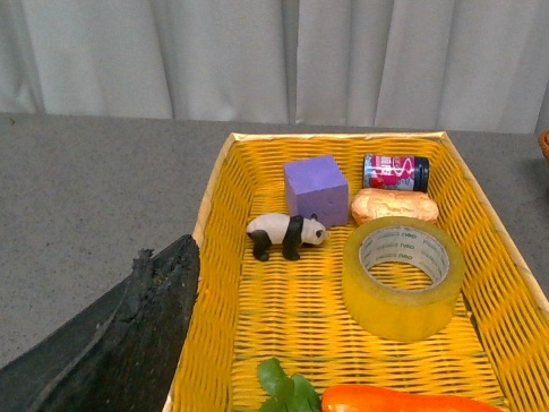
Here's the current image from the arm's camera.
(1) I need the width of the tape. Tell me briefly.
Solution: Approximately 4.1 inches.
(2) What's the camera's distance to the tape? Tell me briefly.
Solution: Looks like 14.7 inches.
